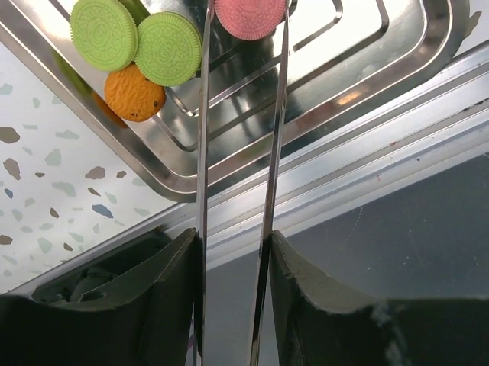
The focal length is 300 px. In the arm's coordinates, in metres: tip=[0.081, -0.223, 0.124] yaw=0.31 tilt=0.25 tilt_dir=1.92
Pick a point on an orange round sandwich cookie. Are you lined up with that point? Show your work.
Orange round sandwich cookie: at (134, 98)
Where the gripper would land: (239, 137)
Gap right in the image: about -0.075 m
Gap up in the image: about 0.035 m
Image right, in the arm's axes = (cos(yaw), sin(yaw)) = (cos(0.31), sin(0.31)) = (0.952, 0.305)
Image up, in the arm's axes = (-sin(yaw), cos(yaw)) = (-0.305, 0.952)
Move = gap right * image right + gap up * image up = -0.075 * (0.952, 0.305) + 0.035 * (-0.305, 0.952) = (-0.082, 0.010) m
New position = tip + move = (0.081, -0.223) + (-0.082, 0.010) = (-0.001, -0.213) m
Distance to move = sqrt((-0.082)^2 + 0.010^2) = 0.083 m
Lined up (within 0.02 m)? 0.083 >= 0.02, so no
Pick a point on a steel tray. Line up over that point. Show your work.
Steel tray: at (362, 52)
Where the gripper would land: (239, 137)
Gap right in the image: about 0.086 m
Gap up in the image: about 0.066 m
Image right, in the arm's axes = (cos(yaw), sin(yaw)) = (cos(0.31), sin(0.31)) = (0.952, 0.305)
Image up, in the arm's axes = (-sin(yaw), cos(yaw)) = (-0.305, 0.952)
Move = gap right * image right + gap up * image up = 0.086 * (0.952, 0.305) + 0.066 * (-0.305, 0.952) = (0.062, 0.089) m
New position = tip + move = (0.081, -0.223) + (0.062, 0.089) = (0.143, -0.134) m
Distance to move = sqrt(0.062^2 + 0.089^2) = 0.108 m
Lined up already (within 0.02 m)? 0.108 >= 0.02, so no
